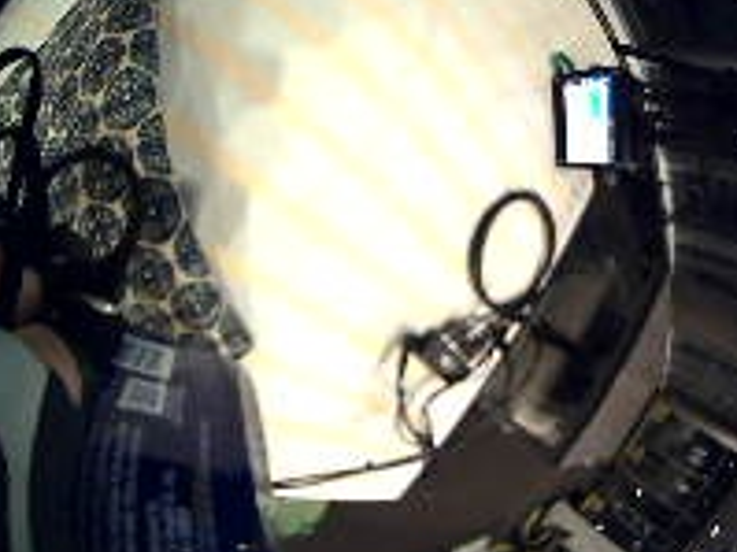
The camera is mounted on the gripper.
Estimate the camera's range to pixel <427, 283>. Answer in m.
0.300 metres
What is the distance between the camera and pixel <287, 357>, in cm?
26.6 centimetres
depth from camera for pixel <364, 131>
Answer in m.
0.233 metres
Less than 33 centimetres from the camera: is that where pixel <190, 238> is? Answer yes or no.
yes
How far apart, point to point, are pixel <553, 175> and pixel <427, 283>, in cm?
22.1 centimetres
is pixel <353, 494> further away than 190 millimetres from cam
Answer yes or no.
yes
